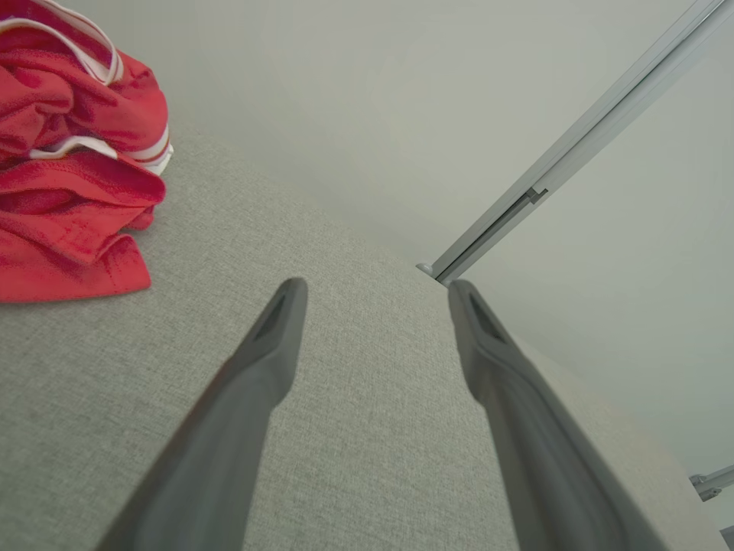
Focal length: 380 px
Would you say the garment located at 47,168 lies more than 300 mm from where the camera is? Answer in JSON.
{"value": false}
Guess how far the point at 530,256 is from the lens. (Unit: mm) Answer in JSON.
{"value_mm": 740}
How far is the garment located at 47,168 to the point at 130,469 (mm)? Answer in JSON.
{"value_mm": 150}
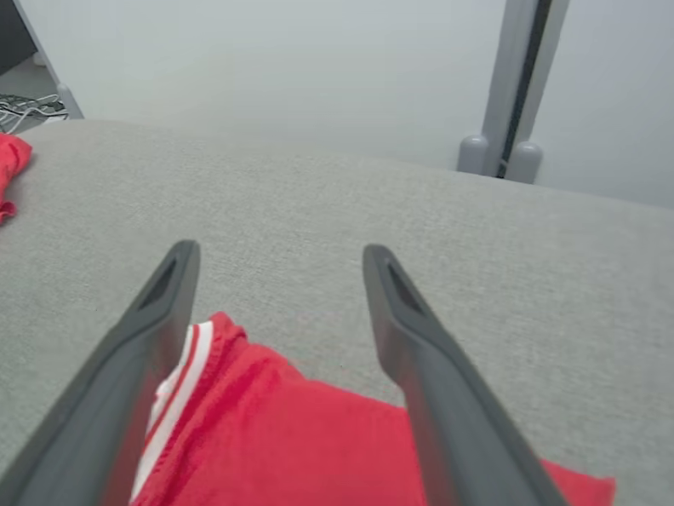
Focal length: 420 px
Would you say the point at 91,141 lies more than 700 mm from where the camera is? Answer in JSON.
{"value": false}
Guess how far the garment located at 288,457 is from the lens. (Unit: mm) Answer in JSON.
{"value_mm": 185}
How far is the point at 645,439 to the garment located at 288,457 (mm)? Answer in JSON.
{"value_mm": 169}
